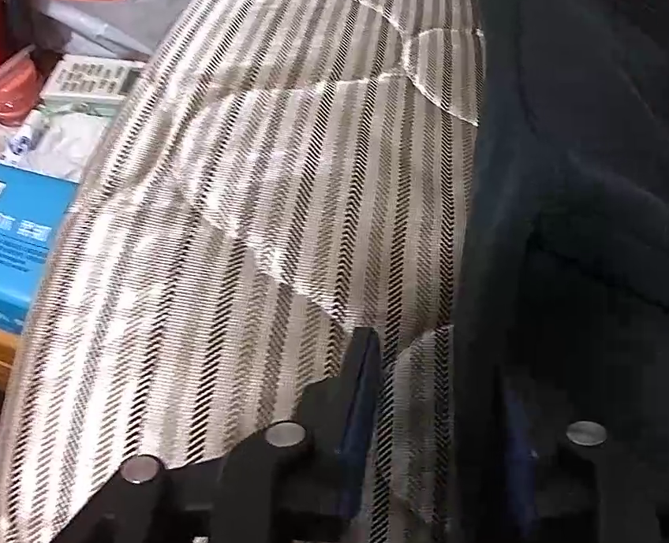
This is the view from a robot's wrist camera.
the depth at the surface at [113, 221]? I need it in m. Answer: 0.134 meters.
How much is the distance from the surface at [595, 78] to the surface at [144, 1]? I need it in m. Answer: 0.324 meters.
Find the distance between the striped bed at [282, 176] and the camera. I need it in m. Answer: 0.150 meters.
